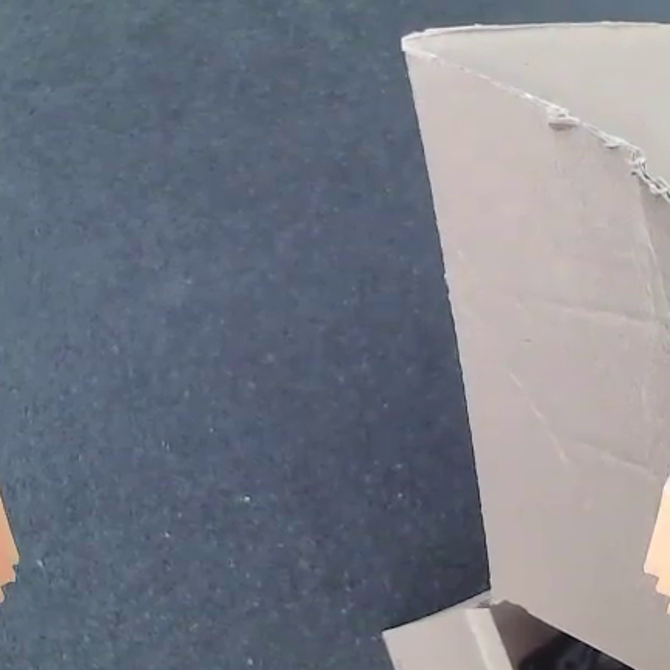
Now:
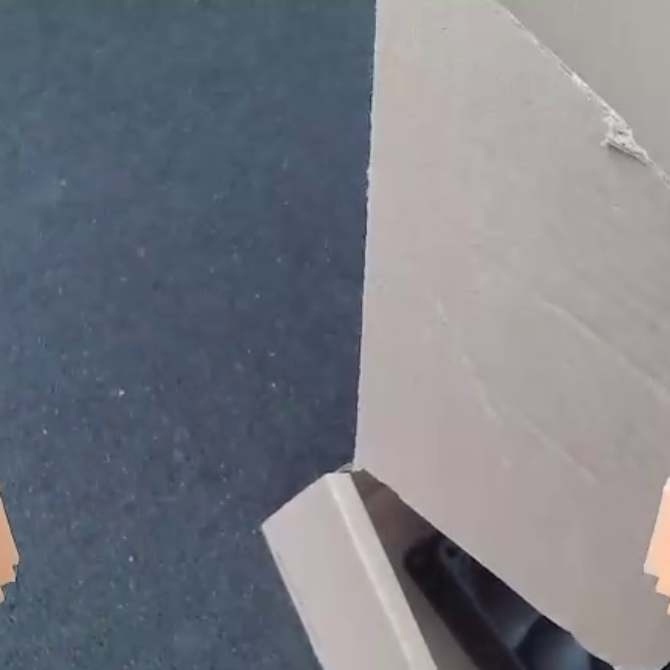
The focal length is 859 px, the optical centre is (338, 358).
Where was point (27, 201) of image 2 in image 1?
[151, 298]
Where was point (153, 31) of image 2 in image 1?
[279, 124]
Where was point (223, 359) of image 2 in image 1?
[351, 469]
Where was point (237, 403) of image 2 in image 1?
[364, 513]
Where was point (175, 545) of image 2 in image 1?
[296, 651]
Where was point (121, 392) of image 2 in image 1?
[246, 498]
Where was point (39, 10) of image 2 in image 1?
[159, 94]
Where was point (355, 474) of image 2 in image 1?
[493, 608]
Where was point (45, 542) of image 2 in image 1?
[164, 643]
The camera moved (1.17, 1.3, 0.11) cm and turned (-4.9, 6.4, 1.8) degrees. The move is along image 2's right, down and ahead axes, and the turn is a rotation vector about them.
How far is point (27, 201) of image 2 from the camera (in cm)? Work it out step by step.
Same point in image 1: (151, 298)
Lens distortion: too large to triangulate
Depth ≈ 28.7 cm
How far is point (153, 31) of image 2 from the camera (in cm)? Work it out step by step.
Same point in image 1: (279, 124)
Lens distortion: too large to triangulate
Depth ≈ 32.6 cm
